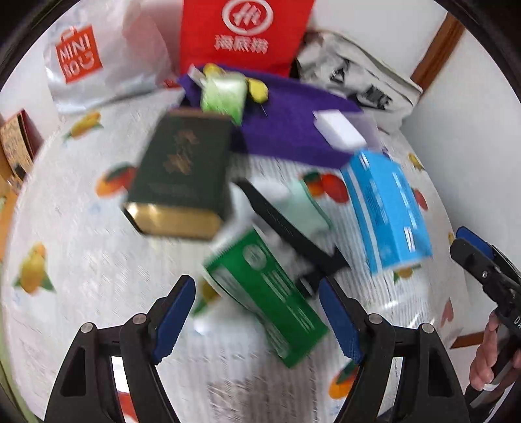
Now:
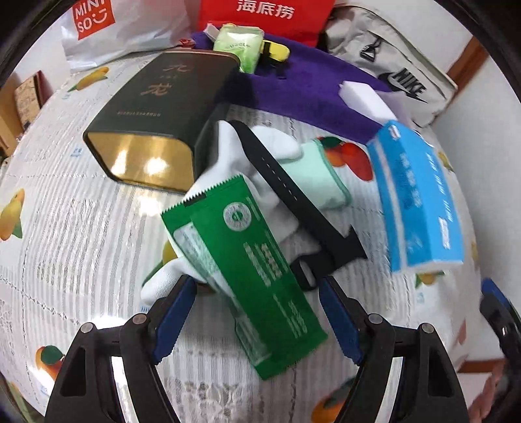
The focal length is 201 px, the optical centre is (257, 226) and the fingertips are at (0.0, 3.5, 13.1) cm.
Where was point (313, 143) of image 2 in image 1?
[299, 183]
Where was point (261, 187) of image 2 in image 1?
[266, 231]
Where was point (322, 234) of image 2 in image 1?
[314, 257]
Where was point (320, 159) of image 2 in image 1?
[306, 197]
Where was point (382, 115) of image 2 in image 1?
[353, 142]
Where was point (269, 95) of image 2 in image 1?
[259, 144]
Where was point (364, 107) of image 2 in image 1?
[337, 138]
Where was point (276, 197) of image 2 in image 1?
[278, 236]
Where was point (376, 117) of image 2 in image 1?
[349, 146]
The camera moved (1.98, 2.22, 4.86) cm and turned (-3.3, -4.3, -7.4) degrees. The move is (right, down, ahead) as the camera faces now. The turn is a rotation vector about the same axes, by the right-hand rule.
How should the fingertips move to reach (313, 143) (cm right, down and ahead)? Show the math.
Same point in image 1: (299, 183)
Lens distortion: too large to triangulate
Depth: about 17.5 cm
Right of the camera: about 5.4 cm
Down from the camera: about -8.0 cm
From the fingertips = (right, down, depth) - fingertips = (5.4, -8.0, 17.5) - (0.0, 3.5, 13.1) = (5.4, -11.5, 4.4) cm
Would the fingertips close on that exact spot? no
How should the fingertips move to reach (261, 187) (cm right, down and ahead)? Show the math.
Same point in image 1: (266, 231)
Lens distortion: small
With the camera's turn undone = (266, 231) rotated by (3.3, 4.3, 7.4) degrees = (281, 222)
Disparity in y = 222 - 187 = 35 px
Pixels from centre = 222 - 226 = -4 px
Depth = (focal length * move down - pixels from centre * move ahead) / disparity = (201 * 2.22 - (-4) * 4.86) / 35 = (446.22 - (-19.44)) / 35 = 465.66 / 35 = 13.3 cm
Right of the camera = (x - centre x) * depth / focal length = (261 - 257) * 13.3 / 201 = 0.3 cm
Down from the camera = (y - centre y) * depth / focal length = (187 - 226) * 13.3 / 201 = -2.6 cm
From the fingertips = (right, down, depth) - fingertips = (0.3, -2.6, 13.3) - (0.0, 3.5, 13.1) = (0.3, -6.1, 0.2) cm
Would the fingertips close on that exact spot? no
